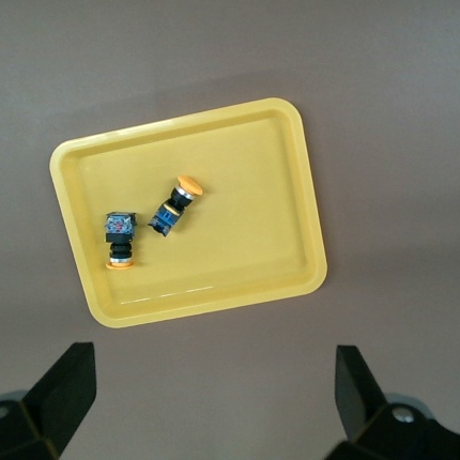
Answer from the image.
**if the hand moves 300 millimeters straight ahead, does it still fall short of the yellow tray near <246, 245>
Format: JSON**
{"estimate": true}

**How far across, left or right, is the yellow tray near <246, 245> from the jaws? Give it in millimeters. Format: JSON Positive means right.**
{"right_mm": 13}

